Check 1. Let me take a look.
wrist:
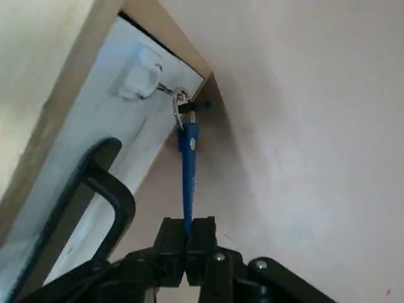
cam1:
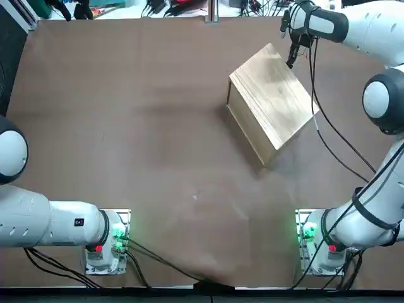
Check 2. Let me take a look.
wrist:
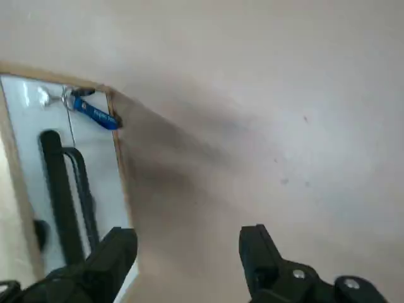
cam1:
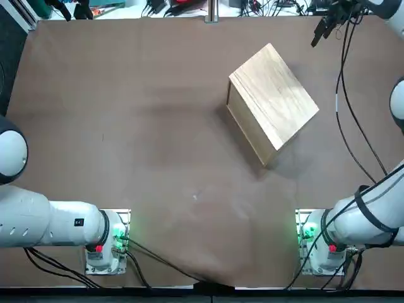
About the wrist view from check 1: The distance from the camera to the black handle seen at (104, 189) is 13cm.
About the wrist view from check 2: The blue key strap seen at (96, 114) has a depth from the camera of 33cm.
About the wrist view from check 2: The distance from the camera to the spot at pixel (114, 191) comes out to 39cm.
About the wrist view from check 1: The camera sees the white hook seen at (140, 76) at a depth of 11cm.
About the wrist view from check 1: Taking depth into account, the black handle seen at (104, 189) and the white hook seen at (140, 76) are 6cm apart.
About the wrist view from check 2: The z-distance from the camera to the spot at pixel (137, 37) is 39cm.
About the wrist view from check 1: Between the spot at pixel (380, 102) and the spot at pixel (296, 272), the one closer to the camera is the spot at pixel (380, 102).
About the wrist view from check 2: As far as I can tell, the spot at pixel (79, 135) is 31cm from the camera.
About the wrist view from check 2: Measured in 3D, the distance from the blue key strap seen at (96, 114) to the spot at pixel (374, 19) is 40cm.
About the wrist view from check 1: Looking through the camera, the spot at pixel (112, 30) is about 8cm away.
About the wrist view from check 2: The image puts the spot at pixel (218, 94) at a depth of 38cm.
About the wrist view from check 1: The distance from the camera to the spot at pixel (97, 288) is 9cm.
